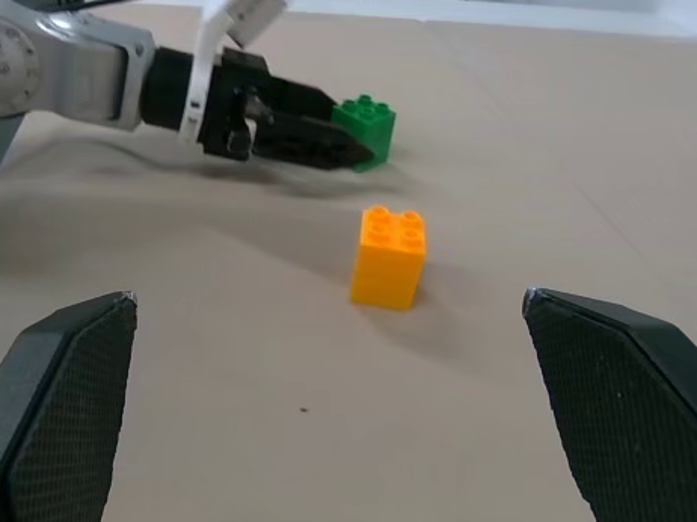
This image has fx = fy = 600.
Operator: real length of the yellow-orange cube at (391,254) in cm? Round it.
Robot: 5 centimetres
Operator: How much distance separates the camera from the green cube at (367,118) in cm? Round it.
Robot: 39 centimetres
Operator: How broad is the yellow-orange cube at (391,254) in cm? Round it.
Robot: 3 centimetres
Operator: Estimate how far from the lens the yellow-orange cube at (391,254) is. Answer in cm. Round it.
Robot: 28 centimetres
